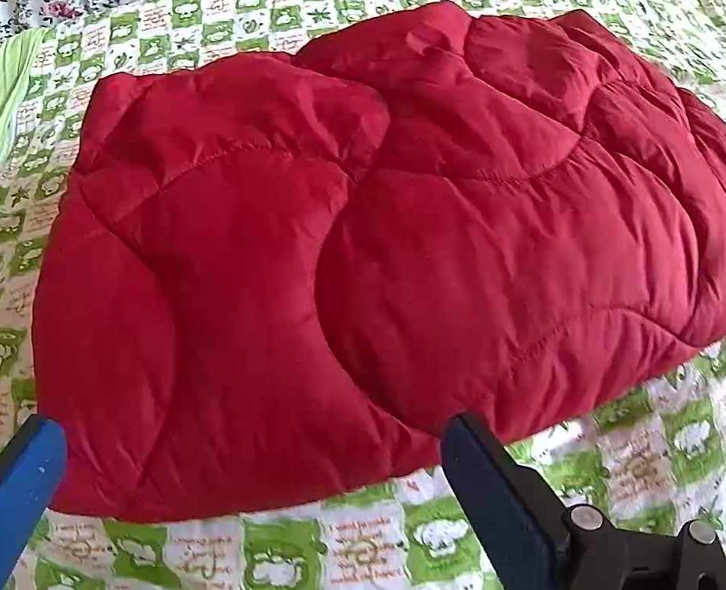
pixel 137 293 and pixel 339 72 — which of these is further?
pixel 339 72

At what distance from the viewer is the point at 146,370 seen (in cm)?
18.4

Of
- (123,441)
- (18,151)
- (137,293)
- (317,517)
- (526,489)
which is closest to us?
(526,489)

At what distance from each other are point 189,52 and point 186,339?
41.7 centimetres

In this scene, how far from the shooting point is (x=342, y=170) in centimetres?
23.9

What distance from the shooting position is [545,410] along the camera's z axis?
0.673ft

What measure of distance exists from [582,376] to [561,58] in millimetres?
215

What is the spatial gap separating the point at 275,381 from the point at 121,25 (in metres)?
0.52

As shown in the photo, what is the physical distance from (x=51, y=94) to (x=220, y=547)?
52.3 centimetres

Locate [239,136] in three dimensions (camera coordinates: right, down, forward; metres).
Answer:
(-0.068, -0.091, 0.254)

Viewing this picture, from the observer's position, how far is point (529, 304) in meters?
0.19

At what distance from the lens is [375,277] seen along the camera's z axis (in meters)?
0.20

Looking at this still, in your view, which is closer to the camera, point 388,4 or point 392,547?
point 392,547

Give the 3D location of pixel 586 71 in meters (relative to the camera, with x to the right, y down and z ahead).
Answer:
(0.162, -0.147, 0.275)

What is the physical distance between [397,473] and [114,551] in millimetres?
156

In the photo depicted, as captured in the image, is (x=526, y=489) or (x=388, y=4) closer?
(x=526, y=489)

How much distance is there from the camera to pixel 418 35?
300 millimetres

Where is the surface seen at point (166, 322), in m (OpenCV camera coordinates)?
(-0.085, 0.012, 0.194)

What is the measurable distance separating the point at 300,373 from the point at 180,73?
0.828ft

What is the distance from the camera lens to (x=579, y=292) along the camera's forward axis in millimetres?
192

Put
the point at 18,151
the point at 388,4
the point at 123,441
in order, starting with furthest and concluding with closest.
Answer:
the point at 388,4 → the point at 18,151 → the point at 123,441

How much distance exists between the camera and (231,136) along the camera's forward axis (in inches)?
10.03

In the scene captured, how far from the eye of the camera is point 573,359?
0.639 feet
